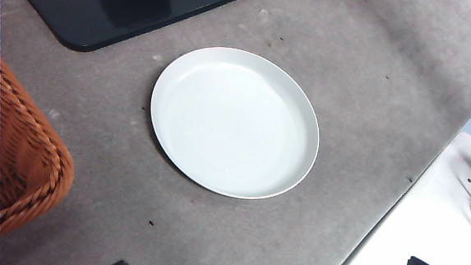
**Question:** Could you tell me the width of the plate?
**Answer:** 0.190 meters

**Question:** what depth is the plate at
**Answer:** 0.416 meters

